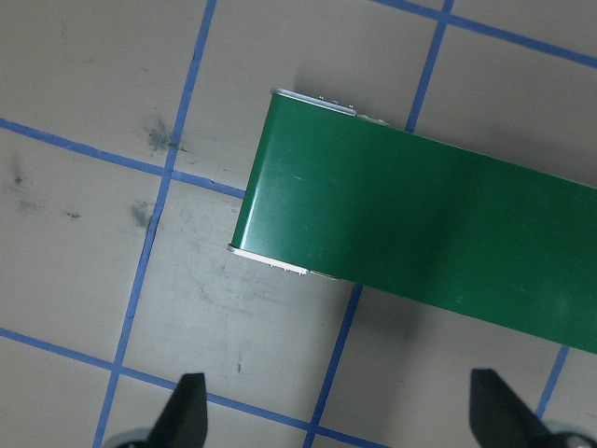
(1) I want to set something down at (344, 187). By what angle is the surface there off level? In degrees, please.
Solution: around 1°
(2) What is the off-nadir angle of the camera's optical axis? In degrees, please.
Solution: around 7°
